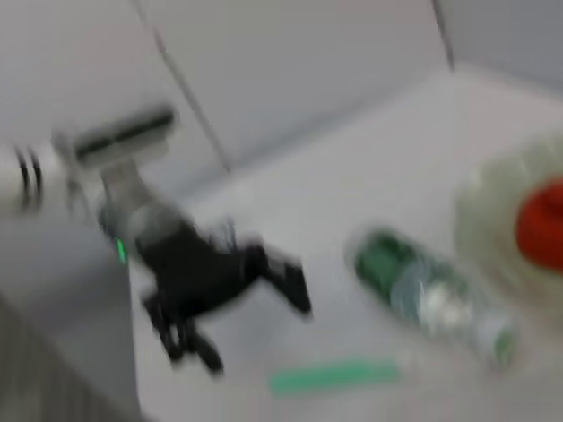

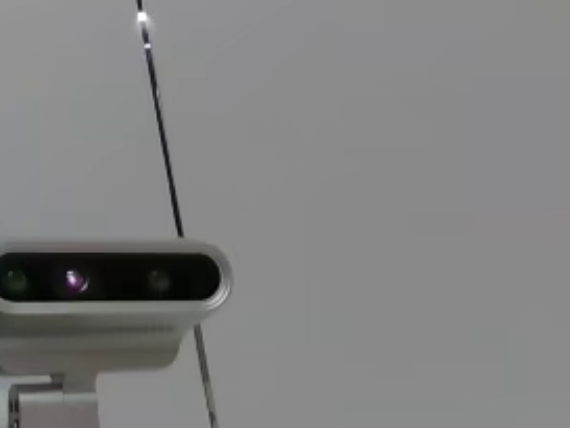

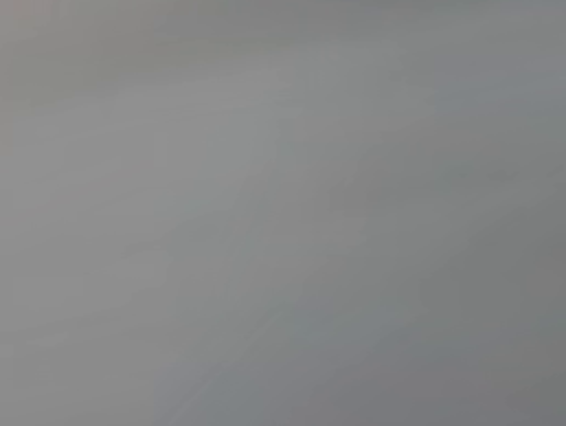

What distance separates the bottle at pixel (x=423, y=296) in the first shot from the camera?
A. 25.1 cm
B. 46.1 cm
B
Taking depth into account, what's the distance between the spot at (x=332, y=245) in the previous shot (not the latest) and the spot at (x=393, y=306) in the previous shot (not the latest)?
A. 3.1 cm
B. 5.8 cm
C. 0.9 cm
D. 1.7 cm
B
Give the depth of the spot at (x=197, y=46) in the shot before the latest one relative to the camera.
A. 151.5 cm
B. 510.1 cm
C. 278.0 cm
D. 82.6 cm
D
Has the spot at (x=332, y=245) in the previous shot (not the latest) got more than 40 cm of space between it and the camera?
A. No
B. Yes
B
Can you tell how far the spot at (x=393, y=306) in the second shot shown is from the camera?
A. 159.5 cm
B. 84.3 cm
B
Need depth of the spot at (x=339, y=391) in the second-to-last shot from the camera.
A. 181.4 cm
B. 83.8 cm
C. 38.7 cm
B
